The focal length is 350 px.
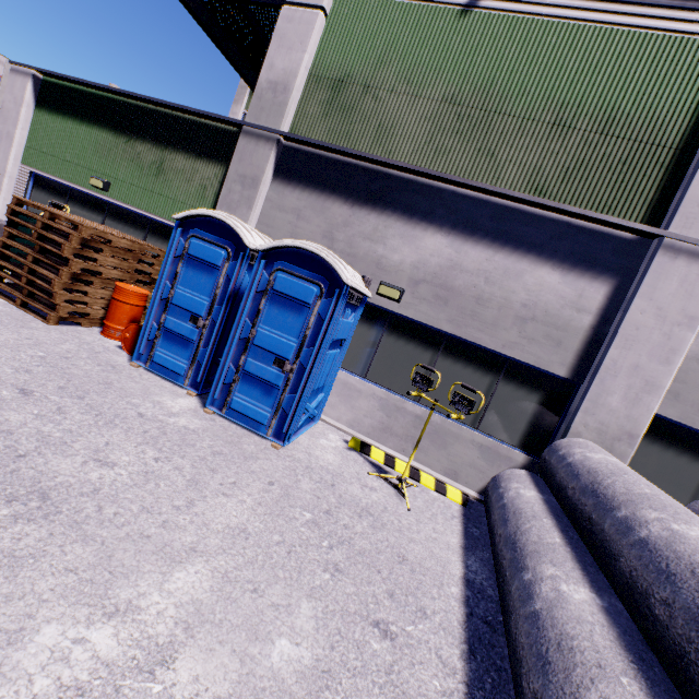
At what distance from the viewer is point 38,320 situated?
643 centimetres

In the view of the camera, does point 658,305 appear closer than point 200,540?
No

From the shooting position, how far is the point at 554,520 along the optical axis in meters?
3.99

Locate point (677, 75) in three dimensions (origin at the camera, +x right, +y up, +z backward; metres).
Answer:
(5.09, 4.24, -5.42)

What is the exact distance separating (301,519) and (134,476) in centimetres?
176

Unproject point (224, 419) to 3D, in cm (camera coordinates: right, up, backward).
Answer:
(-194, -110, -543)

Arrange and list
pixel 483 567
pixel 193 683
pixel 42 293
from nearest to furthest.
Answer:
1. pixel 193 683
2. pixel 483 567
3. pixel 42 293

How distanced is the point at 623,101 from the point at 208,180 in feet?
26.3

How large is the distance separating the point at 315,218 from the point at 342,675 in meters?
6.94

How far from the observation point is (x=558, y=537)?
3604mm

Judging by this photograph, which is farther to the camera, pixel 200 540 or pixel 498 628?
pixel 498 628

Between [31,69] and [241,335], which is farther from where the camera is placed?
[31,69]

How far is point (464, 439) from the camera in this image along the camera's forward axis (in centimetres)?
639

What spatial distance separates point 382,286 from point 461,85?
389 centimetres

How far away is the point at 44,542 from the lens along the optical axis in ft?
8.23

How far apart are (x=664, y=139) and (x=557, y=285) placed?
8.72 ft

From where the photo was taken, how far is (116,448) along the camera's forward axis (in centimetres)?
380

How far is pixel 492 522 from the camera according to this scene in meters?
4.64

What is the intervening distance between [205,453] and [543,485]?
4759mm

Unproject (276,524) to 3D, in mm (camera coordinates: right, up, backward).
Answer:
(-750, -1810, -3609)

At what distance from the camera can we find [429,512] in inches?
200

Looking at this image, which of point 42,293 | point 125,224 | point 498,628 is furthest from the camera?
point 125,224

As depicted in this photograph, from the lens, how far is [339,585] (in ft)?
10.3
